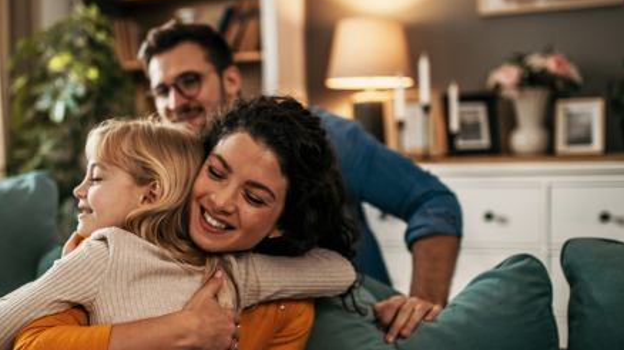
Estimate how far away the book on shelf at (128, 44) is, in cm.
316.8
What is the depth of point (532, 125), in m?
2.709
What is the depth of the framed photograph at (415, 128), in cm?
298.2
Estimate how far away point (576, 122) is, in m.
2.676
